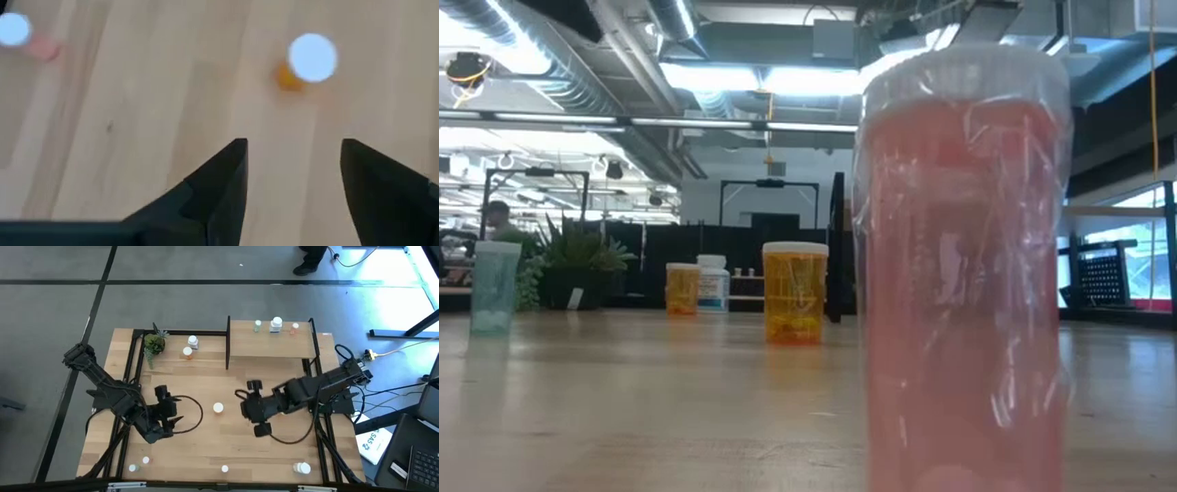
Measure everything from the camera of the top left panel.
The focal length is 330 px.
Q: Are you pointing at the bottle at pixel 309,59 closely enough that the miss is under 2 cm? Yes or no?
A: no
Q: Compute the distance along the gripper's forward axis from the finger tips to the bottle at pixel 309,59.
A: That'd be 190 mm.
